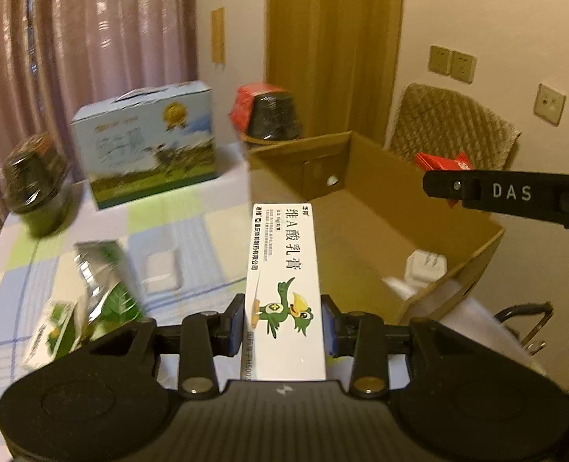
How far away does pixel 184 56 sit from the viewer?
1.20 meters

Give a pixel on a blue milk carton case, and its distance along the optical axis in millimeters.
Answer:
(144,144), 500 millimeters

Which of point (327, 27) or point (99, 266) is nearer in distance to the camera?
point (99, 266)

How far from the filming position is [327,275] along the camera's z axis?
1.096 ft

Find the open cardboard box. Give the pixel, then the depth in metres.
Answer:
(372,219), 0.529 metres

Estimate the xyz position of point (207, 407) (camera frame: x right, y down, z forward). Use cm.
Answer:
(-1.6, 3.7, 5.3)

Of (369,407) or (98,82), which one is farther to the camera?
(98,82)

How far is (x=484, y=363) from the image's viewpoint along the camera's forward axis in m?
0.06

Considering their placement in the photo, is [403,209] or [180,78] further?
[180,78]

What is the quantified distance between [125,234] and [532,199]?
1.804 feet

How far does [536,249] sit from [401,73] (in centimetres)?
72.9

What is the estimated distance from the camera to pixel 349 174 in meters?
0.57

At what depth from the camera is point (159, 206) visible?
1.779 feet

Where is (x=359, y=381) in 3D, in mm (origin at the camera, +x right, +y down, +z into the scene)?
(18, 36, 63)

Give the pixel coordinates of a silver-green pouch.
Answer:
(105, 282)

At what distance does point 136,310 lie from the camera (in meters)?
0.34

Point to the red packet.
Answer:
[442,162]

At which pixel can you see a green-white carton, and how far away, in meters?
[49,334], 0.274 meters

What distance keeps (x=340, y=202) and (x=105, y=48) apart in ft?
4.34

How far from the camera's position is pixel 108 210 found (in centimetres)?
53.1

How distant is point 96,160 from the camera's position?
466mm

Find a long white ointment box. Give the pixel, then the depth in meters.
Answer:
(284,278), 0.149 meters

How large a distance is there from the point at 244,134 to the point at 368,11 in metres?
0.59
